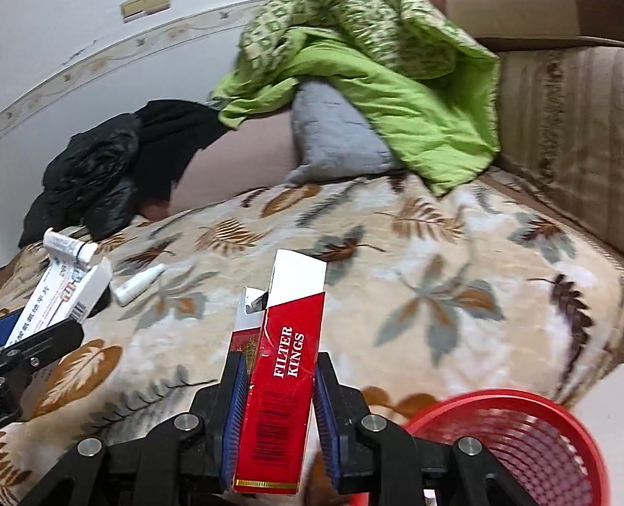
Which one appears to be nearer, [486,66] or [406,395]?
[406,395]

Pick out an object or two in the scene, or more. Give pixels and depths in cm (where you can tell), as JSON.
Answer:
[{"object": "red mesh basket", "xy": [536, 445]}, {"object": "red cigarette pack", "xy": [281, 383], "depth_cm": 10.2}]

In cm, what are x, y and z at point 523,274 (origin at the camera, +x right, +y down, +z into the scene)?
(27.0, 2.2, 34.2)

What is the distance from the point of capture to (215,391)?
8.6cm

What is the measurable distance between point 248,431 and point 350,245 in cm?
40.1

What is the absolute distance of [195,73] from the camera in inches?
36.23

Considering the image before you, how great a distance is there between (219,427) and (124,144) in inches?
34.90

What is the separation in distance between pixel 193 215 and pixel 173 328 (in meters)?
0.414

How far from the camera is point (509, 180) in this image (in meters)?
0.598

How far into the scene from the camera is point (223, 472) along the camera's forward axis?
0.058 metres

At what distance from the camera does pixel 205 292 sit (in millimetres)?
437

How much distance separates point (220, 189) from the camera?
32.31 inches

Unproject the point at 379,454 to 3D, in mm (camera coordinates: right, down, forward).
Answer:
(17, 46, 62)

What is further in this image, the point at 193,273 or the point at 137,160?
the point at 137,160

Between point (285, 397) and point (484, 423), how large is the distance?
22.6 cm

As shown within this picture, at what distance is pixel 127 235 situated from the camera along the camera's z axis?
70.8cm

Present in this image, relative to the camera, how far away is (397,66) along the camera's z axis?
693mm
